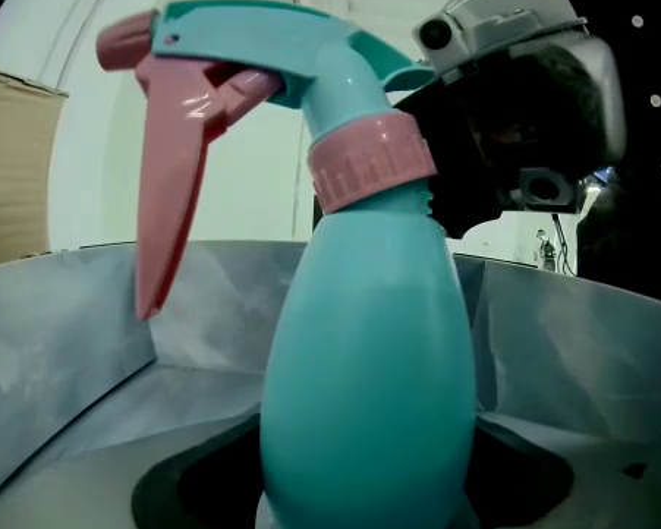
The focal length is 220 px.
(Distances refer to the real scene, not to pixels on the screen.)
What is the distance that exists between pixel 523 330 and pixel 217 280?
0.831 ft

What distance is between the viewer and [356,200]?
2.60 inches

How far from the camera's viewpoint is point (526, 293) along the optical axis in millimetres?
117

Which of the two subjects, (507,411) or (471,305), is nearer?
(507,411)

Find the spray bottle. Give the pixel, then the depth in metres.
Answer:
(370,402), 0.047 metres

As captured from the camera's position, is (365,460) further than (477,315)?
No

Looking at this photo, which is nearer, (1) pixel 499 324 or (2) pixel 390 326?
(2) pixel 390 326

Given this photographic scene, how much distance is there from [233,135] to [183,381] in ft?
3.294

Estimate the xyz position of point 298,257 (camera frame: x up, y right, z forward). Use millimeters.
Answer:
(6, -27, 187)

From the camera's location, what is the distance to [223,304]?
0.650 feet

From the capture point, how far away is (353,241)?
0.063 m

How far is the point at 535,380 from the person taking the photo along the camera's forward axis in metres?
0.092

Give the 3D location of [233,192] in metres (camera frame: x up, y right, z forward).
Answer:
(0.324, -0.427, 0.961)

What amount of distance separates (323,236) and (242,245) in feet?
0.464

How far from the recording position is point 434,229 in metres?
0.065

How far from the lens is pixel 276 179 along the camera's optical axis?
140.1 cm

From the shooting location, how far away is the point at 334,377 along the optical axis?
0.166 ft

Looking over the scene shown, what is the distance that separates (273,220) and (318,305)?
1445 mm
